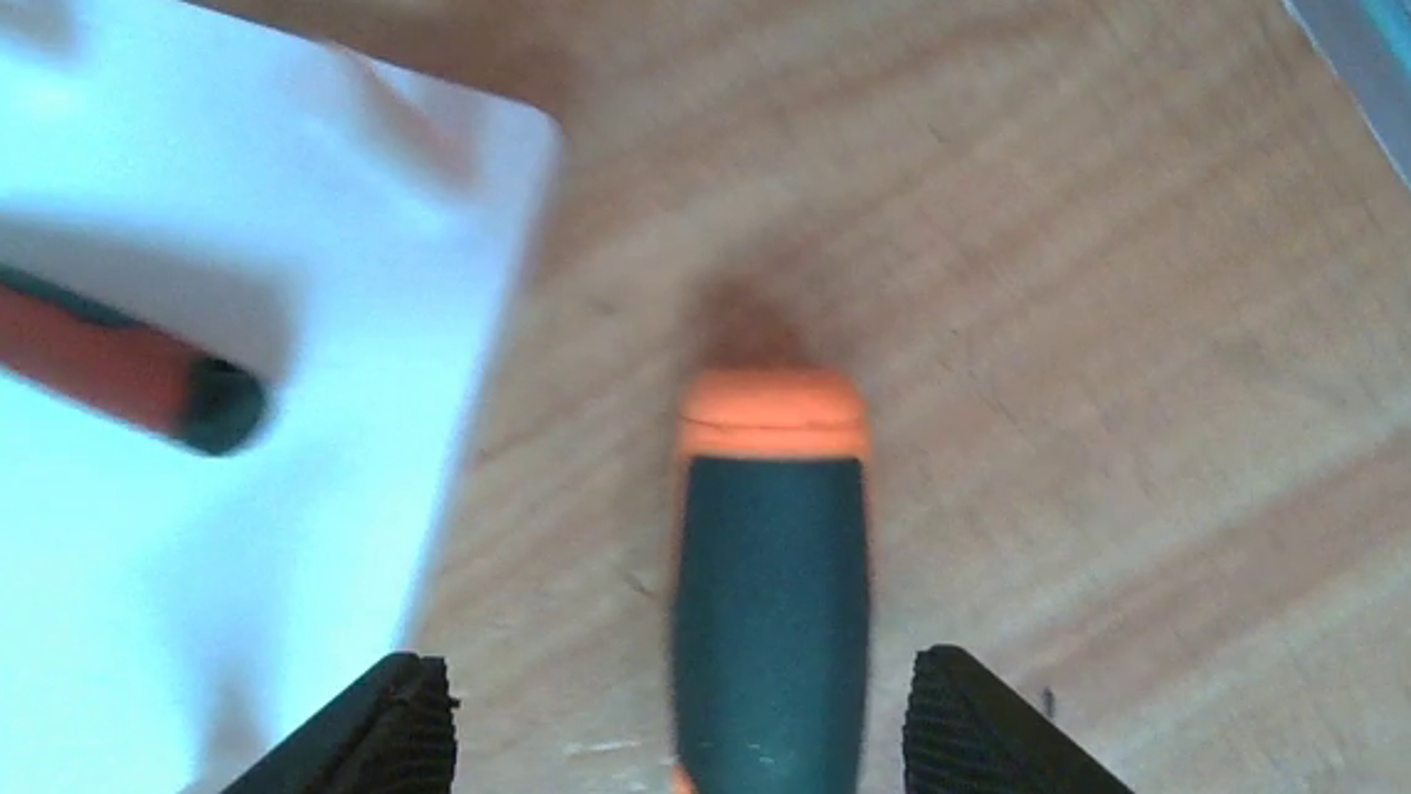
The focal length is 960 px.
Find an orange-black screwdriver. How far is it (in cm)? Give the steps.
Position in the image: (85, 351)
Opposite edges: (57, 393), (95, 305)
Size in pixels = √((95 - 57)² + (393 - 305)²) = 96 px
Actual size ≈ 1.6 cm
Distance from the camera = focal length × actual size / size in pixels = 960 × 1.6 / 96 = 16.0 cm
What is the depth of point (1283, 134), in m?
0.199
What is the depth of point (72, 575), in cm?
18.1
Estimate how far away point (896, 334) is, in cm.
19.7
